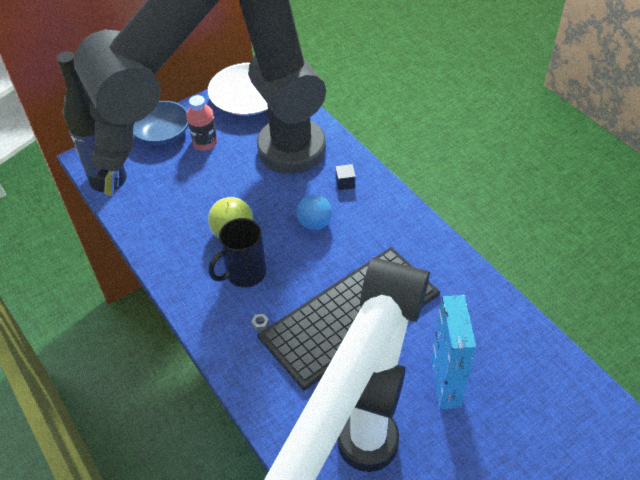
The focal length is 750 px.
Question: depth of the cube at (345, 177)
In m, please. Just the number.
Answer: 1.47

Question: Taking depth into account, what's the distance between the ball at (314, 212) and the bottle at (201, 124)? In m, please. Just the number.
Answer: 0.33

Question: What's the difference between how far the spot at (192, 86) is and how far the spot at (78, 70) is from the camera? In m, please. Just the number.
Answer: 0.59

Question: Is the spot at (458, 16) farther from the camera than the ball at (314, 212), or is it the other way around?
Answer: spot at (458, 16)

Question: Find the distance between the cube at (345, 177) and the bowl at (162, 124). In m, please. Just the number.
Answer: 0.44

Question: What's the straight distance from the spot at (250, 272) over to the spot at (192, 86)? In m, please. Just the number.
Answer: 0.69

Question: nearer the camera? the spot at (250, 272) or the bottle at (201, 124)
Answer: spot at (250, 272)

